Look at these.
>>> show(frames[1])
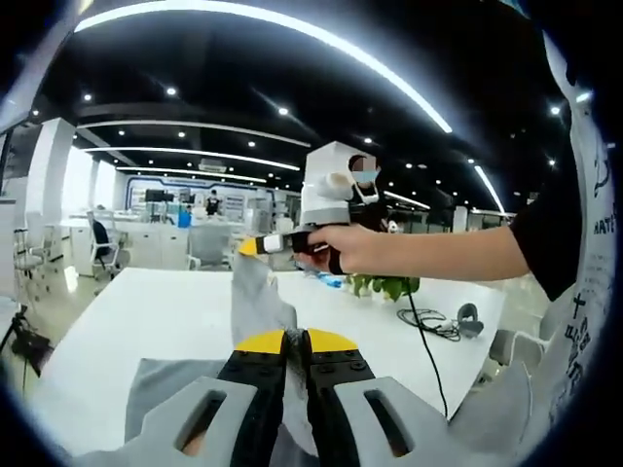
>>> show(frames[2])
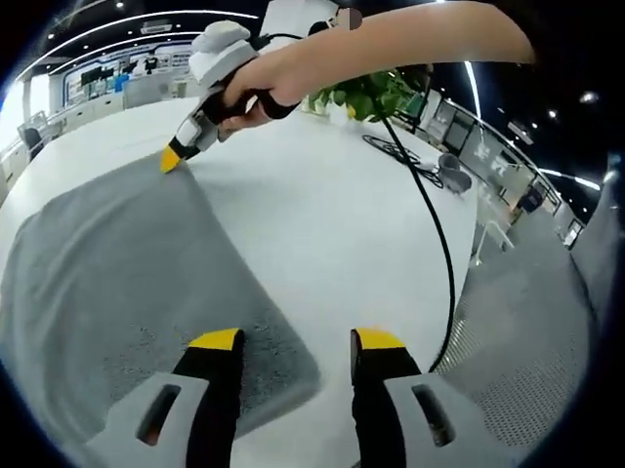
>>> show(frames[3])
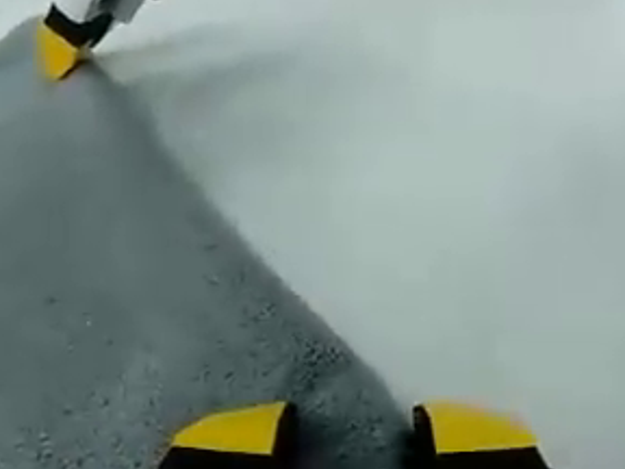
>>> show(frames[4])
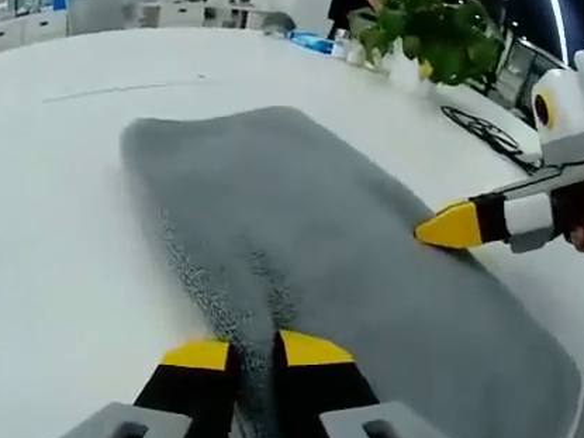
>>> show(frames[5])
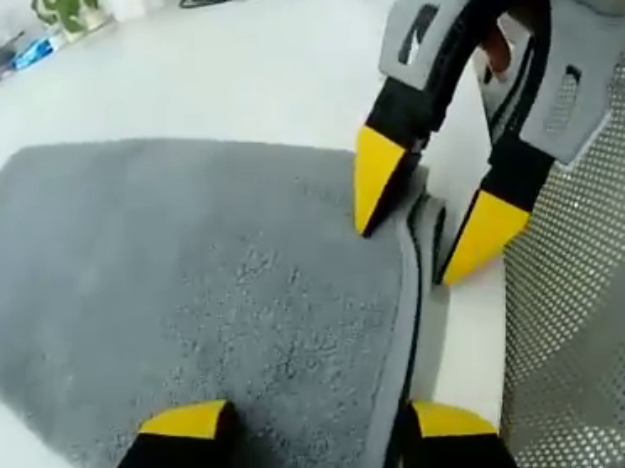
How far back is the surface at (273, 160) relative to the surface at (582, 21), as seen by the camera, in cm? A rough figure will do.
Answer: Around 11 cm, I think.
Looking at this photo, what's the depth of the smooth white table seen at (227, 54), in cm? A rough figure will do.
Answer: About 32 cm.
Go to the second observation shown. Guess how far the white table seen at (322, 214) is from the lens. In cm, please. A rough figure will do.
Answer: The depth is 25 cm.
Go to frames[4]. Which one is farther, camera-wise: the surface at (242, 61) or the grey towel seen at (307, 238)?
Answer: The surface at (242, 61) is more distant.
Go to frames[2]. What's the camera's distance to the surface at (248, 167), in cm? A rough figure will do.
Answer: Looks like 29 cm.
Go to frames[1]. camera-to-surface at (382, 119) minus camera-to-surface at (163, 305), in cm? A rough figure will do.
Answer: My estimate is 234 cm.
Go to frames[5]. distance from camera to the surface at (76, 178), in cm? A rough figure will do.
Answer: It's 21 cm away.
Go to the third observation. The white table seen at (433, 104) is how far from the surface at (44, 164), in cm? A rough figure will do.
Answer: I'd say 18 cm.
